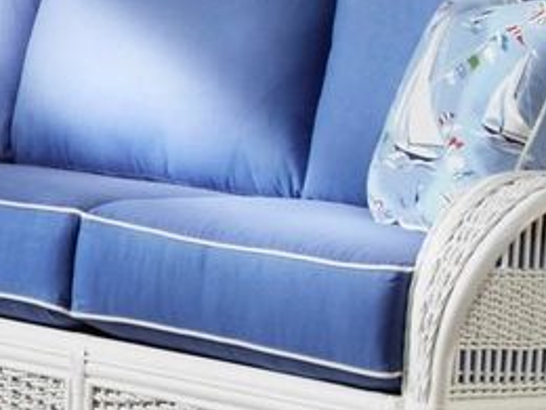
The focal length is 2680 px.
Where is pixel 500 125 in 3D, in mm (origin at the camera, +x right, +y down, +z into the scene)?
(316, -111, 3736)

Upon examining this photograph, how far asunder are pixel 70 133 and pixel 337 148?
59cm

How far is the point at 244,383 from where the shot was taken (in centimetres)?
377

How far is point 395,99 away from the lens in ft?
13.1

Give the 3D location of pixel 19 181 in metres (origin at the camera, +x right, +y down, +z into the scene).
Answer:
(-0.40, -0.04, 4.22)

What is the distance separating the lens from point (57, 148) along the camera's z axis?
4588 millimetres

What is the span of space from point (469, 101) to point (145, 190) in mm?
658

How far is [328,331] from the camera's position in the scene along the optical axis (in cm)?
363

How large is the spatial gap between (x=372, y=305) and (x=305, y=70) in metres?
0.80

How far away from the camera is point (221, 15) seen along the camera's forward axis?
4.39 meters

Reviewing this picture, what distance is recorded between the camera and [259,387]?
3756 millimetres

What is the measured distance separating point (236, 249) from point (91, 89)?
851 mm

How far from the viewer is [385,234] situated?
373cm

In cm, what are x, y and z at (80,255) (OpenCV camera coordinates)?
(-28, 7, 396)

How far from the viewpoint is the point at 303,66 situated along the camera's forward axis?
4.30 metres

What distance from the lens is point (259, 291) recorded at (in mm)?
3716

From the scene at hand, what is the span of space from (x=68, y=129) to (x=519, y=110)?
3.57 ft

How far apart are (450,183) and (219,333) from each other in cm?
39

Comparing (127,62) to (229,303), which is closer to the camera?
(229,303)

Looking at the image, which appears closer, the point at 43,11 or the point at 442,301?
the point at 442,301
